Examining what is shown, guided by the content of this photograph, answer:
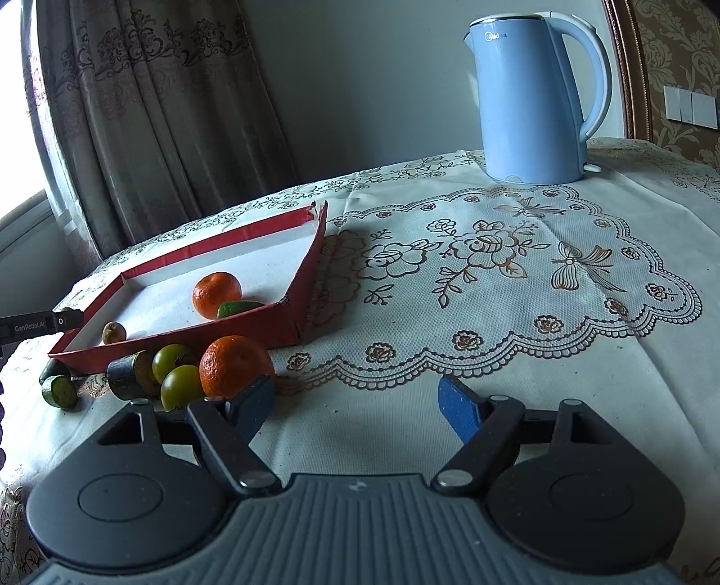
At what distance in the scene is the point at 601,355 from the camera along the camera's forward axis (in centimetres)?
14.9

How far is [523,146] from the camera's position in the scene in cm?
35.9

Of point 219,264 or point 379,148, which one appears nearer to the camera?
point 219,264

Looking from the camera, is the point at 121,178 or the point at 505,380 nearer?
the point at 505,380

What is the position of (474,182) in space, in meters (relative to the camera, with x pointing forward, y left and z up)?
(0.420, -0.160, 0.160)

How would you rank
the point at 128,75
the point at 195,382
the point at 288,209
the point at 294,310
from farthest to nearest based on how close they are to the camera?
1. the point at 128,75
2. the point at 288,209
3. the point at 294,310
4. the point at 195,382

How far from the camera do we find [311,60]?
1008 millimetres

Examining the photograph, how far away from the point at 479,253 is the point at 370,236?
0.407 feet

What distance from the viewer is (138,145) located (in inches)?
30.06

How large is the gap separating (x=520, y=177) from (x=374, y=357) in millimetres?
333

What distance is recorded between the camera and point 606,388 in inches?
5.18

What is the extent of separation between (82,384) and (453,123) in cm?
109.3

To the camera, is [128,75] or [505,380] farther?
[128,75]

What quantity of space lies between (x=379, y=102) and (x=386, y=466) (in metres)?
1.138

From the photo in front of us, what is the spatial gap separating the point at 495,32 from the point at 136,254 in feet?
2.440

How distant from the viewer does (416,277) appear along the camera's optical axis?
0.851ft

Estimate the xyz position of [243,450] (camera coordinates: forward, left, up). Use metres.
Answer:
(0.067, 0.025, -0.034)

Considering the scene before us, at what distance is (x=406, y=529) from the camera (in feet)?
0.145

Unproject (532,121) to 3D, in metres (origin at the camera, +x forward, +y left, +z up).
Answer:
(0.334, -0.218, 0.222)

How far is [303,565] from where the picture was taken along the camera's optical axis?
0.120 feet

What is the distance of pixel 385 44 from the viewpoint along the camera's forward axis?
2.816 feet

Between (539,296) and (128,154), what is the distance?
1.034 m

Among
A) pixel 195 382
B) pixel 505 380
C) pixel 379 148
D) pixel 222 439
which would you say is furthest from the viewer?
pixel 379 148
